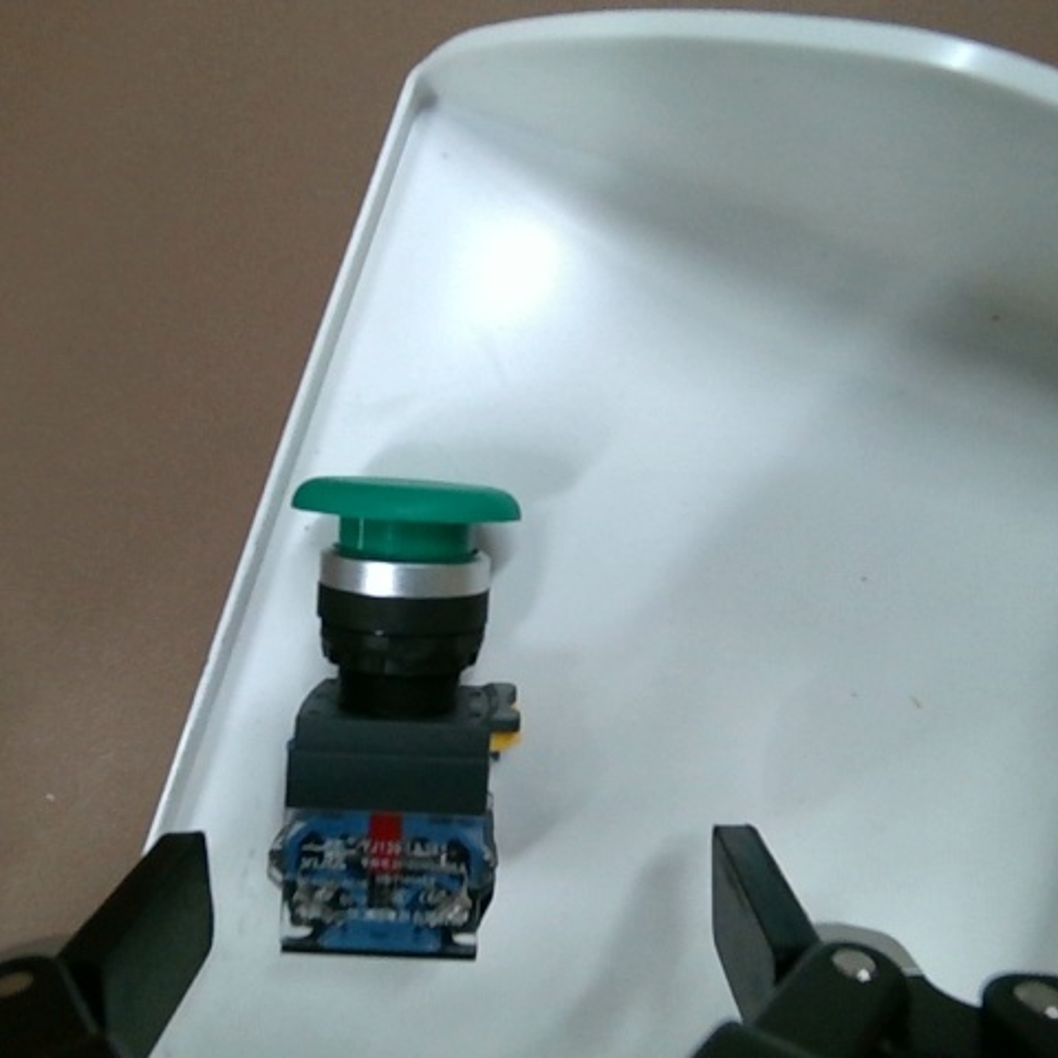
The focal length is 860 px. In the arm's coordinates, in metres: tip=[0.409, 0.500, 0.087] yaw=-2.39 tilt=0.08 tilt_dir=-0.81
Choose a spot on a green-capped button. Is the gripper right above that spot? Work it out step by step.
Green-capped button: pixel (395, 519)
Where the gripper would land: (460, 842)
Offset right in the image ≈ -0.007 m
Offset up in the image ≈ 0.063 m
Image right, in the arm's axes = (cos(yaw), sin(yaw)) = (cos(-2.39), sin(-2.39)) = (-0.731, -0.683)
Image up, in the arm's axes = (-sin(yaw), cos(yaw)) = (0.683, -0.731)
Move = offset right × image right + offset up × image up = -0.007 × (-0.731, -0.683) + 0.063 × (0.683, -0.731) = (0.048, -0.041) m
Goal = tip + move = (0.409, 0.500) + (0.048, -0.041) = (0.457, 0.459) m
Distance to move = √(0.048² + (-0.041)²) = 0.063 m
Lined up (within 0.02 m)? 0.063 ≥ 0.02, so no
